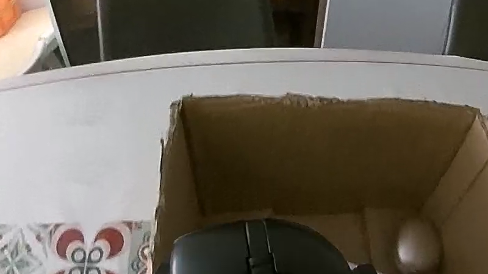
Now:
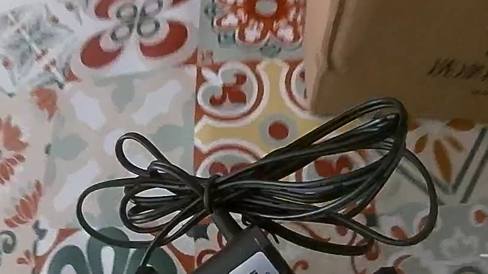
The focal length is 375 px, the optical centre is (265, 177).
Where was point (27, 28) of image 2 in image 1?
[9, 250]
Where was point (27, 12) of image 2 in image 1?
[8, 232]
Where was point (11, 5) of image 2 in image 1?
out of view
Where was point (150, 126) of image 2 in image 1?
out of view
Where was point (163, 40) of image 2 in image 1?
out of view
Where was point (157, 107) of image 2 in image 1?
out of view
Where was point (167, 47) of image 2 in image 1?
out of view
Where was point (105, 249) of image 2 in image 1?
out of view
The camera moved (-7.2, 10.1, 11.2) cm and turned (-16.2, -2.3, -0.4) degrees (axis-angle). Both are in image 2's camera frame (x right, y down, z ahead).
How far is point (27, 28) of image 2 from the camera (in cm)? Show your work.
In image 1: (9, 250)
Lens distortion: too large to triangulate
Depth ≈ 24.3 cm
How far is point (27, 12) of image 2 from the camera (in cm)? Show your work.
In image 1: (8, 232)
Lens distortion: too large to triangulate
Depth ≈ 25.1 cm
